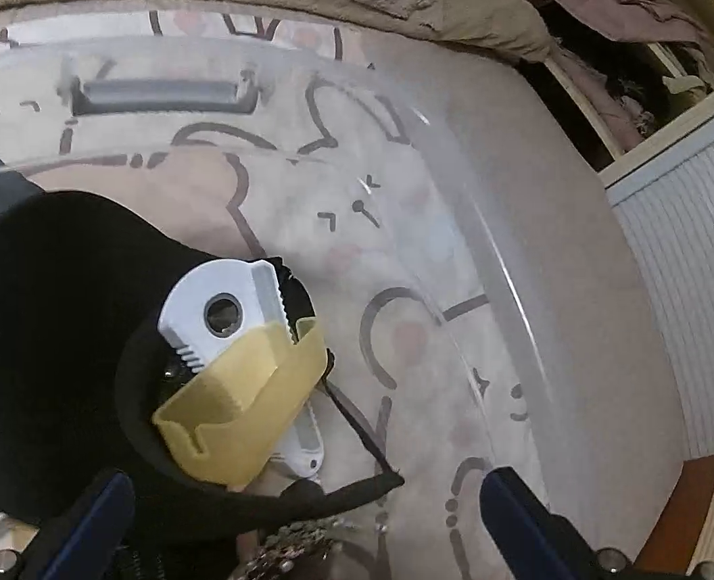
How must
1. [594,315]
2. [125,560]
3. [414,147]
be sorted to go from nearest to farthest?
[125,560]
[414,147]
[594,315]

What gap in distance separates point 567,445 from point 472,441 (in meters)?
0.17

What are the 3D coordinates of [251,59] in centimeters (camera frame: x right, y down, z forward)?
(-12.5, -30.6, 47.0)

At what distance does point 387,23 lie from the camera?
66.3 cm

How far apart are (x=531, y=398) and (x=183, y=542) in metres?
0.40

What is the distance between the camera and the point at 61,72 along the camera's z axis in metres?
0.33

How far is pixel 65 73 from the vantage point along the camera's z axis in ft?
1.09

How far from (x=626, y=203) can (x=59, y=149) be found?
1.02 meters

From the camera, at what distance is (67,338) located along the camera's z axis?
0.16m

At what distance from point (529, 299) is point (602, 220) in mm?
421

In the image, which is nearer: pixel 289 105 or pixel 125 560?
pixel 125 560

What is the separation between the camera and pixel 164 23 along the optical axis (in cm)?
43.0

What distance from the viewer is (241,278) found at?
0.893 feet

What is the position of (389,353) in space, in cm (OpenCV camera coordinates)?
(3.0, 5.8, 37.6)

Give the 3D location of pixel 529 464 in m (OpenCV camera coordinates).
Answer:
(0.195, 0.181, 0.400)

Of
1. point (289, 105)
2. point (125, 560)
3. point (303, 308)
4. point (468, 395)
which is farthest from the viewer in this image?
point (289, 105)

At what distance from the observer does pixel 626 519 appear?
456 mm

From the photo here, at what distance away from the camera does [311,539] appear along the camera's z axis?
0.22 meters

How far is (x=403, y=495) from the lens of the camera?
0.32 meters

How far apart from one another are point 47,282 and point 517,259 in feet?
1.73

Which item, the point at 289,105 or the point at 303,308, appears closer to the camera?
the point at 303,308

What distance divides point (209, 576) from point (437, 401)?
262 millimetres

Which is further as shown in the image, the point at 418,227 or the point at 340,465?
the point at 418,227
